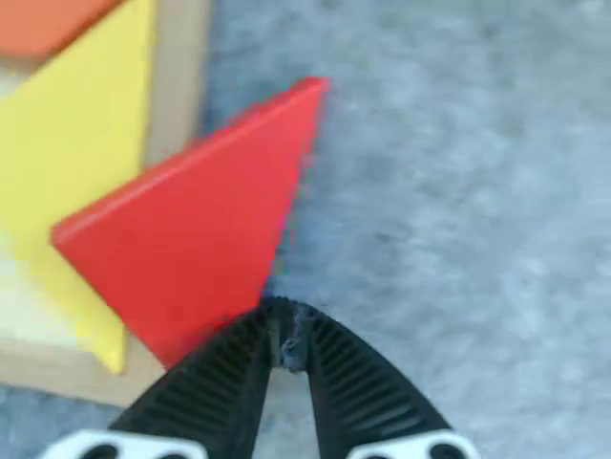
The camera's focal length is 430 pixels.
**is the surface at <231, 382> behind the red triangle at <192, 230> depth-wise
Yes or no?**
No.

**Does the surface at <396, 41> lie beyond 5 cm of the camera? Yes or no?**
Yes.

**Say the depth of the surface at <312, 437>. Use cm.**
14.0 cm.

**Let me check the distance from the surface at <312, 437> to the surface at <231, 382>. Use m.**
0.062 m.

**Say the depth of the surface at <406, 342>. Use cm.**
13.2 cm.

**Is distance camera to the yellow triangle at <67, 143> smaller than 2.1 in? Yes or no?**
No.

